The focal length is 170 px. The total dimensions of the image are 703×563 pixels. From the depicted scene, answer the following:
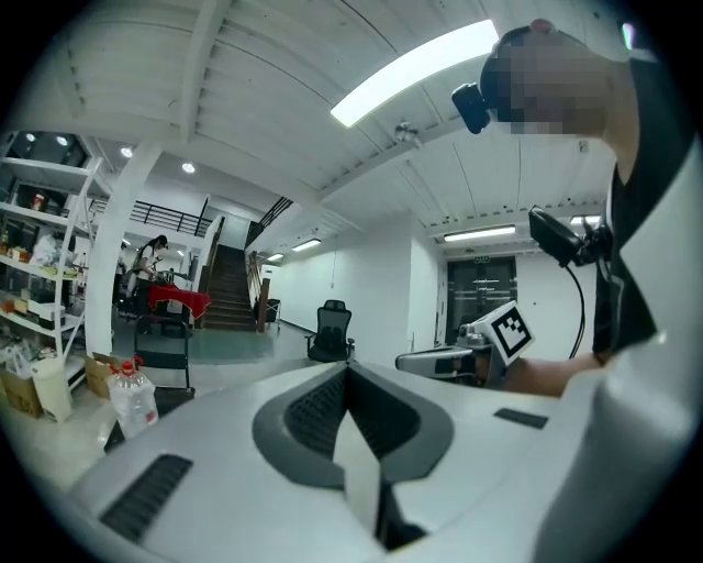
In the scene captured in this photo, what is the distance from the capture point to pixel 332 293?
3.839m

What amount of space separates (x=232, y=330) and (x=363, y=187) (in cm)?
386.4

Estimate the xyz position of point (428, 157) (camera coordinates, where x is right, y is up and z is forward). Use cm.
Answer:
(93.2, 145.8, 155.9)

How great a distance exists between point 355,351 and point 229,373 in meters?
2.164

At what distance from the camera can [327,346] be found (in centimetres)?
227.0

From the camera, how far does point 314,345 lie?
223.2cm

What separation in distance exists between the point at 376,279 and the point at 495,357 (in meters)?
2.887

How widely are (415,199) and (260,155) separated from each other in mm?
2338

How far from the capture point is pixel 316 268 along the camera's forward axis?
4.480 meters

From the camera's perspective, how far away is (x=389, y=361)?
2534 mm

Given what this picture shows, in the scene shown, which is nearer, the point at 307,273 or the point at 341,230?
the point at 341,230

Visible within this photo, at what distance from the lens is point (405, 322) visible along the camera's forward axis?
97.32 inches

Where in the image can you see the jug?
[135,398]

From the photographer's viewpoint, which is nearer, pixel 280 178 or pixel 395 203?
pixel 280 178

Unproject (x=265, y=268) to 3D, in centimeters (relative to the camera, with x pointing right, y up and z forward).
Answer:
(-313.1, 51.3, 581.7)

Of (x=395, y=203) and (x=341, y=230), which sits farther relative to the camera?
(x=341, y=230)

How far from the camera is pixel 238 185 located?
18.663 feet

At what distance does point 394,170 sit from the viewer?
1872 millimetres
